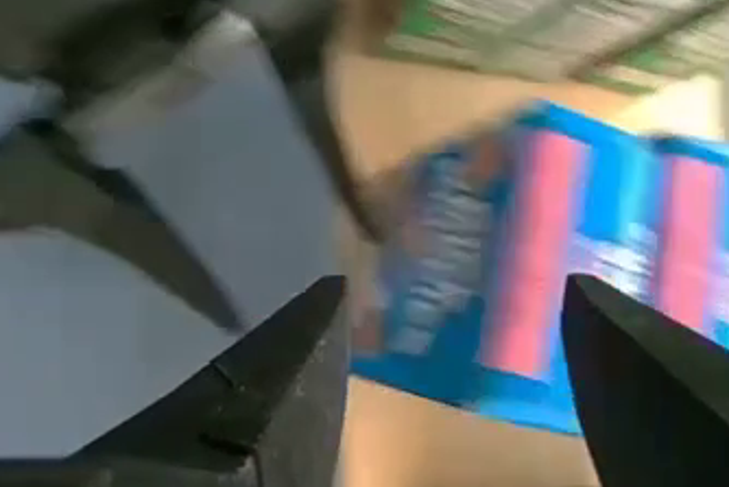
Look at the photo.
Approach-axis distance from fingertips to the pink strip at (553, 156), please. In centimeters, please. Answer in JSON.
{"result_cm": 6.1}
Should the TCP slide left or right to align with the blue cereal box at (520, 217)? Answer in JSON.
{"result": "right"}
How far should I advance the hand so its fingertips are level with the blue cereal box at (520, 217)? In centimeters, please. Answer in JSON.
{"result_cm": 5.4}
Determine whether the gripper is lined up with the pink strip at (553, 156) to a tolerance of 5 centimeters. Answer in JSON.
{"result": true}
